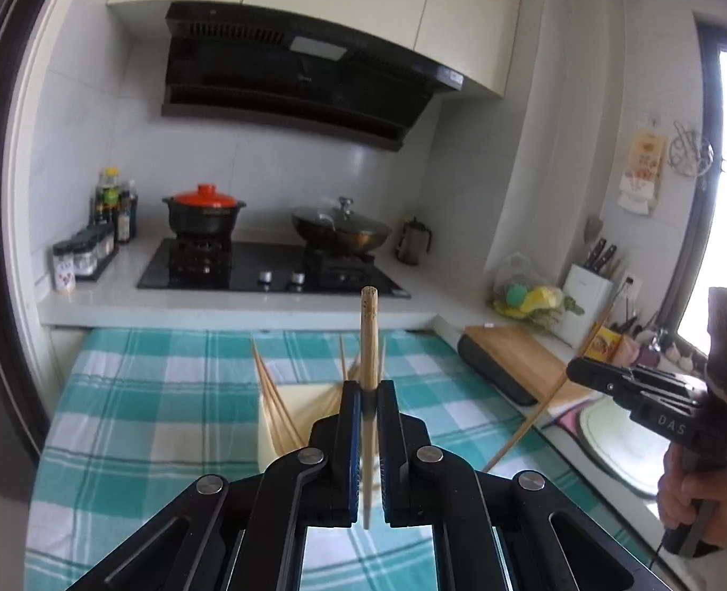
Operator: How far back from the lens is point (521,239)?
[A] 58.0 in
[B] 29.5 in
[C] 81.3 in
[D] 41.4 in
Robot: [D]
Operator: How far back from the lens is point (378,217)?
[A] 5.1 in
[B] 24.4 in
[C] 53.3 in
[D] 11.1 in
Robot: [C]
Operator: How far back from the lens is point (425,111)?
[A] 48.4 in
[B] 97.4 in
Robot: [A]
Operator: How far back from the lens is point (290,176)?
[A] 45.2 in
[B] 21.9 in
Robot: [A]
